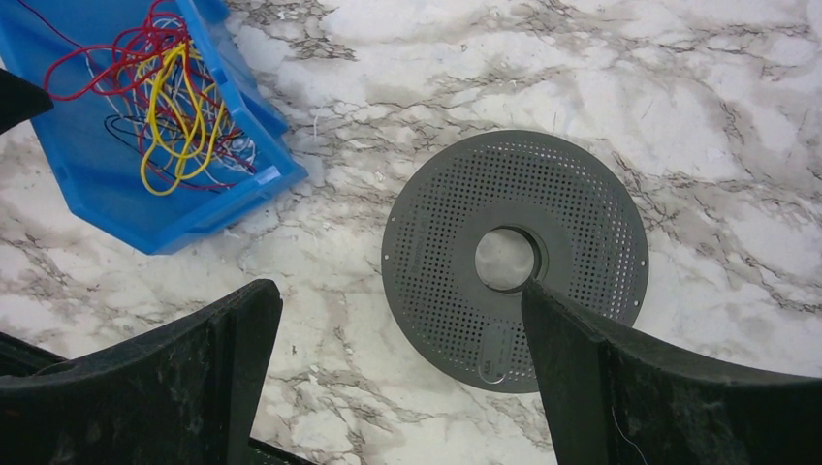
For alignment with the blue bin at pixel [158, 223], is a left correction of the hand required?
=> Yes
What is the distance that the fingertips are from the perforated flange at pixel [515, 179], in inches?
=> 7.8 in
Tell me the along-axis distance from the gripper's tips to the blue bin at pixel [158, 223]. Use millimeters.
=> 165 mm
